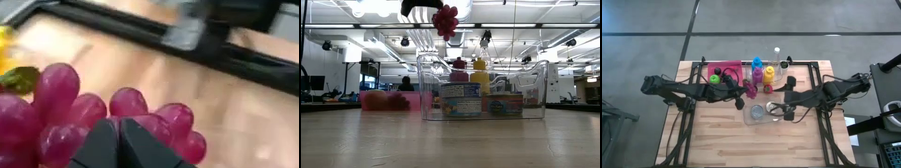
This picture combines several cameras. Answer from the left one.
| distance camera to the spot at (256, 95) (centimeters) | 60.5 |
| the spot at (238, 140) to the spot at (256, 95) straight line (centimeters) | 11.8 |
| the spot at (16, 37) depth from viewpoint (centimeters) | 60.2 |
| the spot at (219, 97) ↔ the spot at (285, 88) distance (centimeters) | 12.8 |
